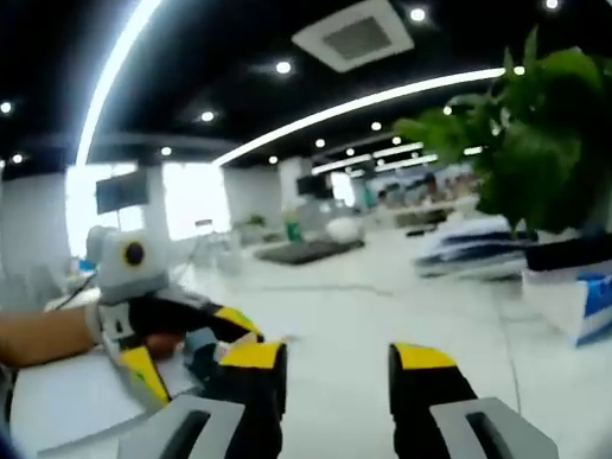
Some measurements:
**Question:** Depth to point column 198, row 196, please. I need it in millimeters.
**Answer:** Close to 4873 mm.

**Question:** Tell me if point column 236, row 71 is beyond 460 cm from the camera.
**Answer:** No

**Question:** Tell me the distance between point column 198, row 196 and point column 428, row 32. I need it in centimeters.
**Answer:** It comes to 486.2 cm.

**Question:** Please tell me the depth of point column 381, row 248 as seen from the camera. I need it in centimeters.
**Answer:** Its depth is about 65.2 cm.

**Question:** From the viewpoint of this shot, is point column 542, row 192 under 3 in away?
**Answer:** No

